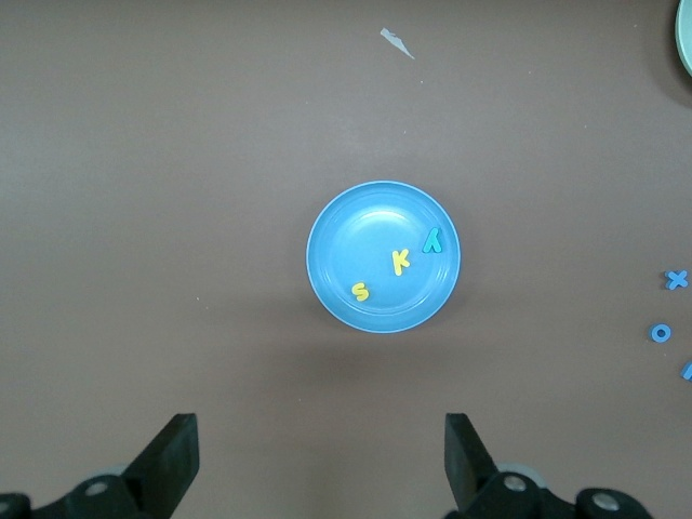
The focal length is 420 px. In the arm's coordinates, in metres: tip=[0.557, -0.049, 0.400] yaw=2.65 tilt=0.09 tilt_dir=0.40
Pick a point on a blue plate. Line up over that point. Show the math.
Blue plate: at (383, 256)
Where the gripper would land: (357, 264)
Gap right in the picture ≈ 0.034 m
Gap up in the picture ≈ 0.010 m
Picture right, in the arm's axes = (cos(yaw), sin(yaw)) = (cos(2.65), sin(2.65)) = (-0.882, 0.472)
Picture up, in the arm's axes = (-sin(yaw), cos(yaw)) = (-0.472, -0.882)
Move = gap right × picture right + gap up × picture up = 0.034 × (-0.882, 0.472) + 0.010 × (-0.472, -0.882) = (-0.035, 0.007) m
New position = tip + move = (0.557, -0.049) + (-0.035, 0.007) = (0.522, -0.042) m
Distance to move = √((-0.035)² + 0.007²) = 0.036 m
Already lined up (within 0.02 m)? 0.036 ≥ 0.02, so no
